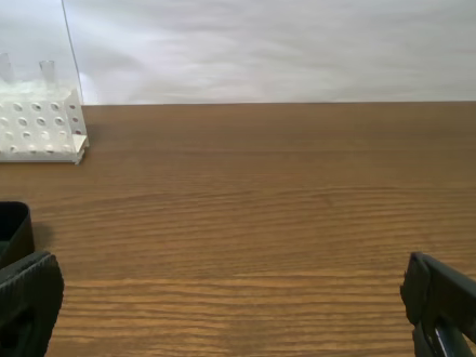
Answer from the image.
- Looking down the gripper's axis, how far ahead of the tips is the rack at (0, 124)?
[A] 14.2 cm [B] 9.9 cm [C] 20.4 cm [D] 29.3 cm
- [D]
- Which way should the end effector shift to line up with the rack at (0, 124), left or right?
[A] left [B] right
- [A]
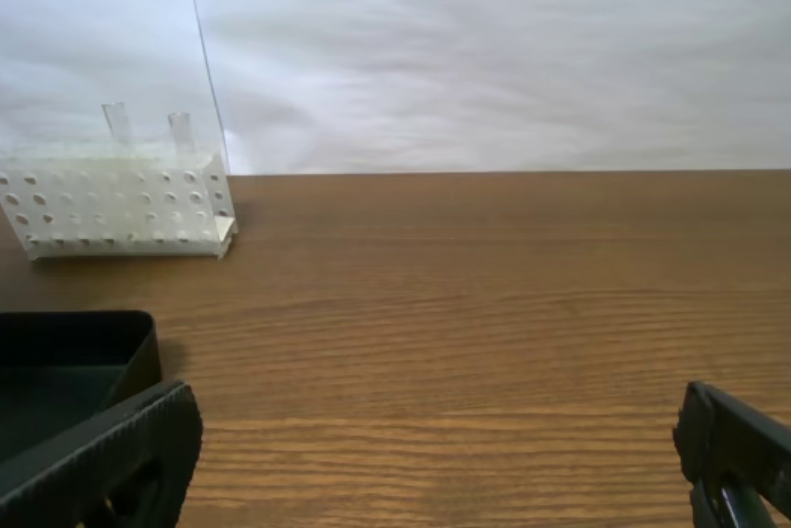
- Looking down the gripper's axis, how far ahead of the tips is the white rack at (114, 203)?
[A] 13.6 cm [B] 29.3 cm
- [B]
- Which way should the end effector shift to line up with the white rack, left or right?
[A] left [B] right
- [A]
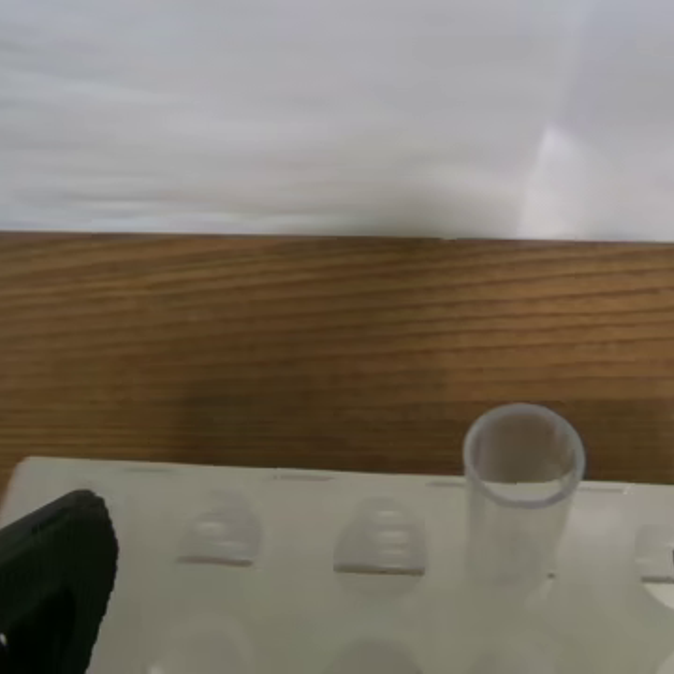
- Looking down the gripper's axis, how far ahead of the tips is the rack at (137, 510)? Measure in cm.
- 1.4 cm
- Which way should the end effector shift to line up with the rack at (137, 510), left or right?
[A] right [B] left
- [B]
